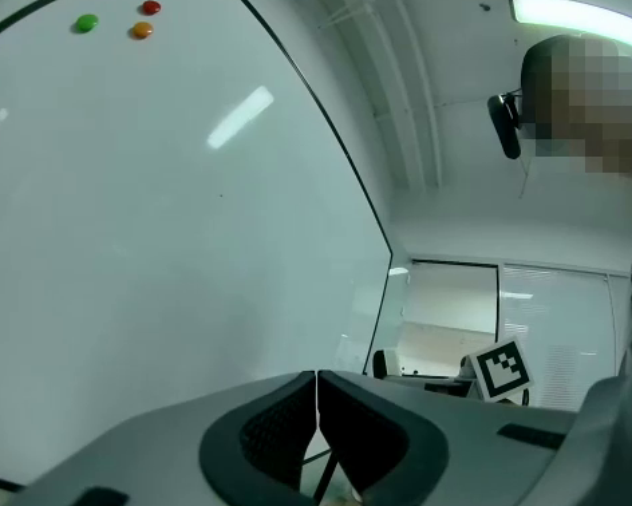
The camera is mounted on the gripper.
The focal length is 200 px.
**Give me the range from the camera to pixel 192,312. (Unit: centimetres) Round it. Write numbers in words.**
Twenty-four centimetres

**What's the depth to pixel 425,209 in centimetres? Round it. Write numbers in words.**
Two hundred twenty-eight centimetres

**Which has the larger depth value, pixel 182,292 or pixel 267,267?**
Pixel 267,267

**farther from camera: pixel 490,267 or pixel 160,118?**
Pixel 490,267

